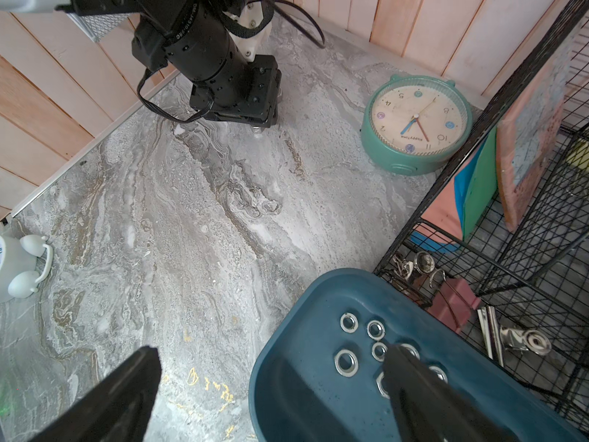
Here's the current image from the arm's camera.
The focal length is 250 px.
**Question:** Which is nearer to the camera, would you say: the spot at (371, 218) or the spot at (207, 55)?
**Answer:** The spot at (207, 55)

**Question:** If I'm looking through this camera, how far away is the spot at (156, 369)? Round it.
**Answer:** 4 inches

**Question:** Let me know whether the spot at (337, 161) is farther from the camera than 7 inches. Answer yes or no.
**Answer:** Yes

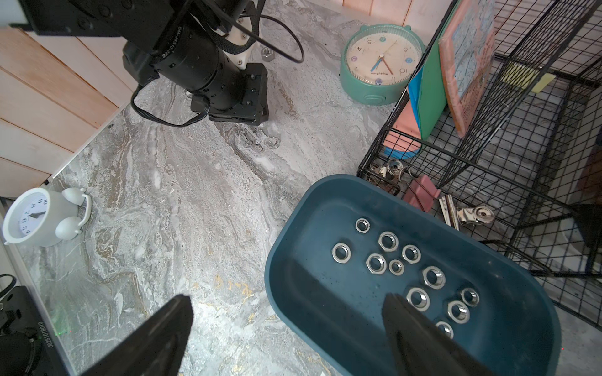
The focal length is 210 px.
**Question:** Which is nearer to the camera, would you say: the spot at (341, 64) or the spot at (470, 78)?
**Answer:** The spot at (470, 78)

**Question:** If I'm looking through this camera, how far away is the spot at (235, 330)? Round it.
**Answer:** 11 inches

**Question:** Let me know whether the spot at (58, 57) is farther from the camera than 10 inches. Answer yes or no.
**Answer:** Yes

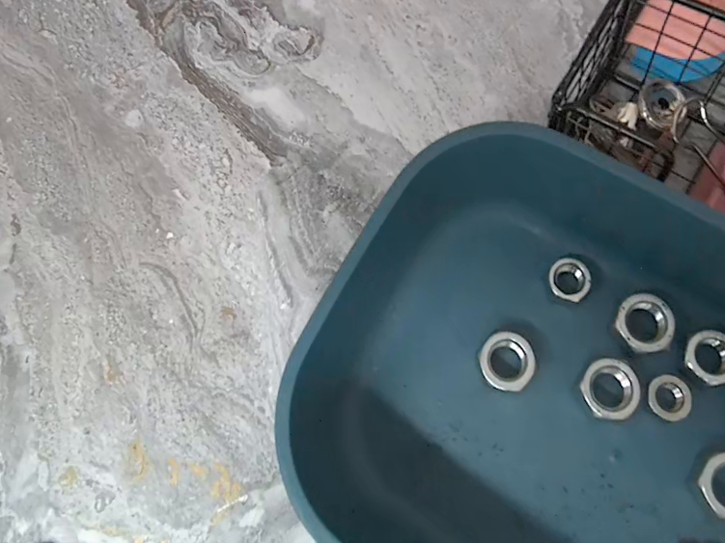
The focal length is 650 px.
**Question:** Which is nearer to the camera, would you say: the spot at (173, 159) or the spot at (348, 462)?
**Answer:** The spot at (348, 462)

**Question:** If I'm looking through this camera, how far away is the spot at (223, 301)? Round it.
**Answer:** 13 inches

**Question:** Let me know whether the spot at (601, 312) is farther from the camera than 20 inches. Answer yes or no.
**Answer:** No

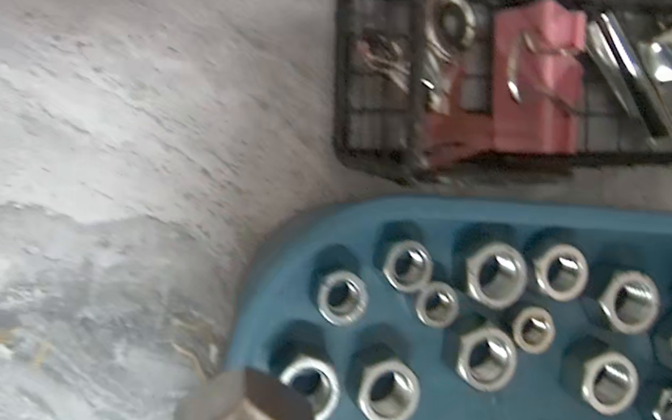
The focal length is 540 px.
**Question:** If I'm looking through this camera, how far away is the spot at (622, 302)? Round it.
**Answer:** 10 inches

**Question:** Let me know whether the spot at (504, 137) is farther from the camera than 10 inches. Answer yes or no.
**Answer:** No

